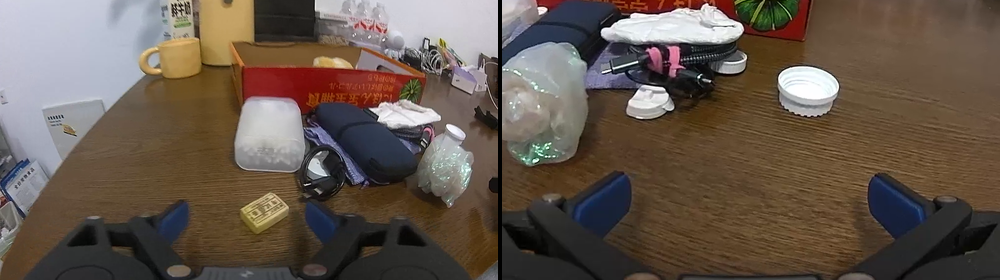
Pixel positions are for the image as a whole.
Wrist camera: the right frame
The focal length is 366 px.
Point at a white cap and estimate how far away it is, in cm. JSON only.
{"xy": [807, 89], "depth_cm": 23.5}
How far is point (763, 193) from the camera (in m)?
0.182
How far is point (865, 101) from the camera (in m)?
0.257
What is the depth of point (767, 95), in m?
0.255
